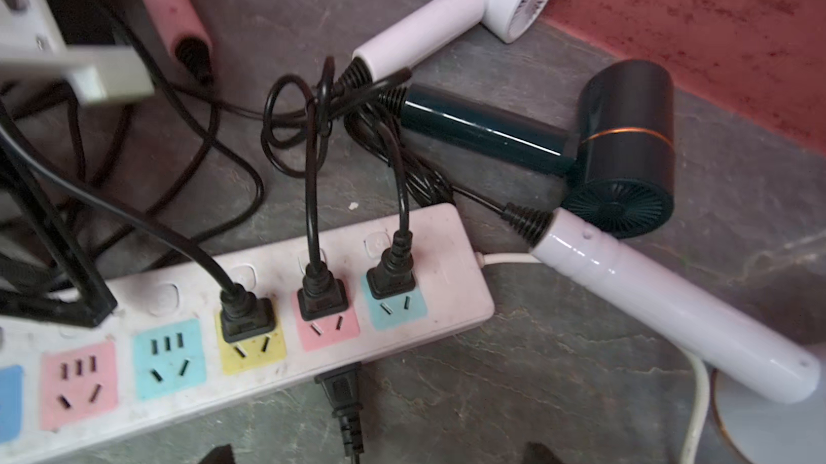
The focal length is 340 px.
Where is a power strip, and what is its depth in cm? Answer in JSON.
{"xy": [21, 390], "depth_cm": 16.7}
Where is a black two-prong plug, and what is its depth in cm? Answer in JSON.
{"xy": [248, 319], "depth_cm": 16.9}
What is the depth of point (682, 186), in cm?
30.1
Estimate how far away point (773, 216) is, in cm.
30.1
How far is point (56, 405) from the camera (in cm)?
16.7
